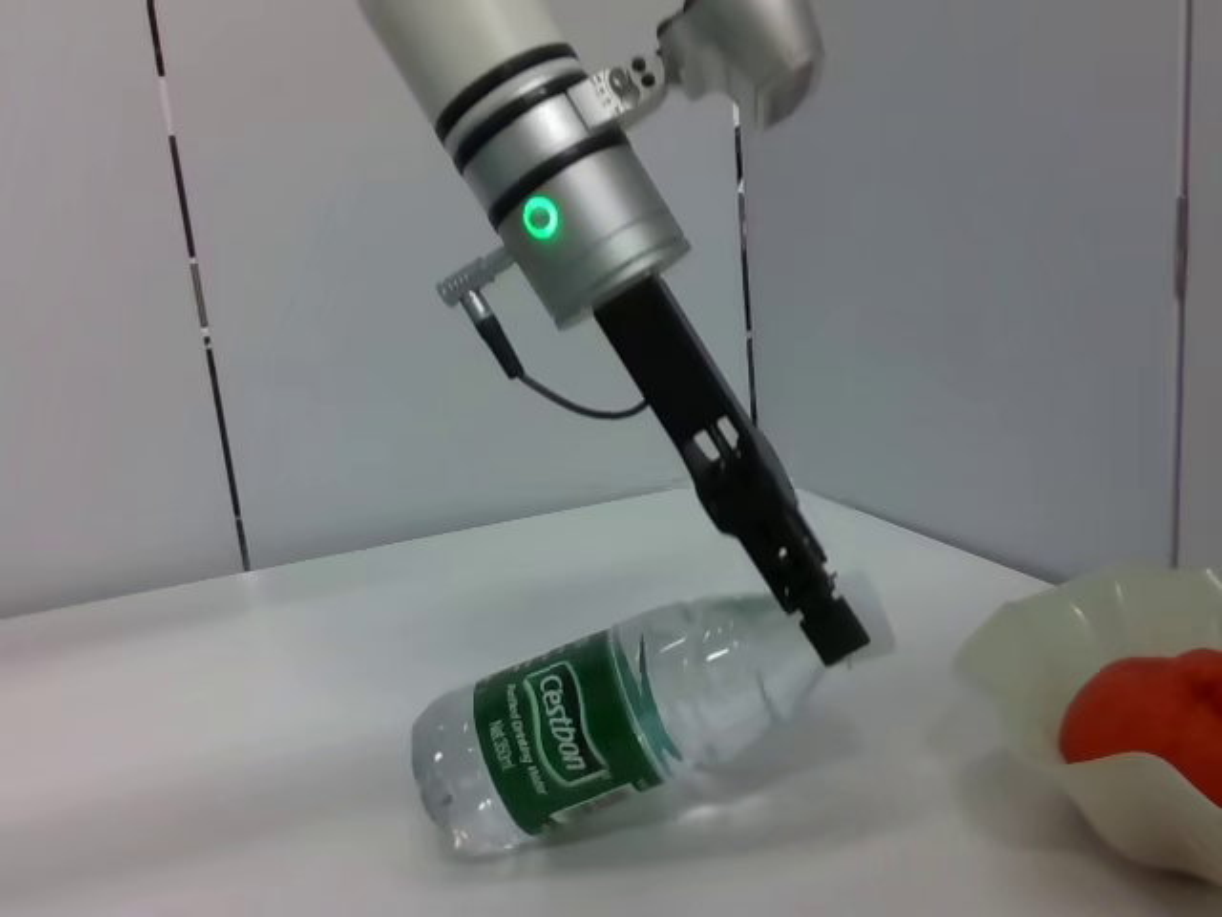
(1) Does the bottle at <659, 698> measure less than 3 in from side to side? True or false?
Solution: True.
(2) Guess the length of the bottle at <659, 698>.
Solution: ~5.9 in.
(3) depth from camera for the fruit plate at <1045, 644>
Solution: ~17.9 in.
